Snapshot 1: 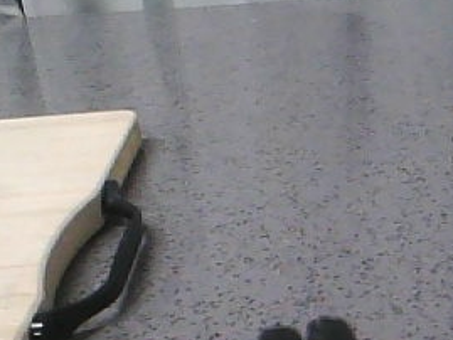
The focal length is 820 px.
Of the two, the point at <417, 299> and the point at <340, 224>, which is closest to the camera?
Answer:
point at <417, 299>
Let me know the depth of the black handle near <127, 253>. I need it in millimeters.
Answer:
315
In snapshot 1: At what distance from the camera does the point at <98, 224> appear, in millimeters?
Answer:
357
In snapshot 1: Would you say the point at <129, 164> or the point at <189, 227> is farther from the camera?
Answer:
point at <129, 164>
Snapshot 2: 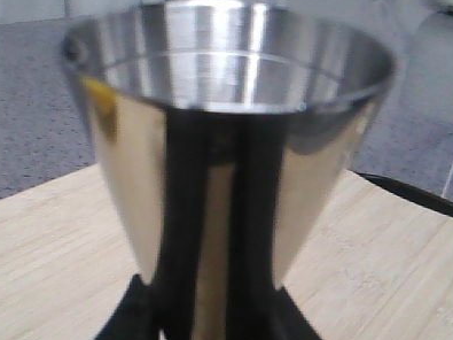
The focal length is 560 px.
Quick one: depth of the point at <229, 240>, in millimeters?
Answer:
79
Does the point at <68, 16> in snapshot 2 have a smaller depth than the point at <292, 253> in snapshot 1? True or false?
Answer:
false
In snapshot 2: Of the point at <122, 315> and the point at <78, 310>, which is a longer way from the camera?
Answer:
point at <78, 310>
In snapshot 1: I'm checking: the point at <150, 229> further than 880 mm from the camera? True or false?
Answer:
false
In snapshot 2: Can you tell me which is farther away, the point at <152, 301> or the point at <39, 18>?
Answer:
point at <39, 18>
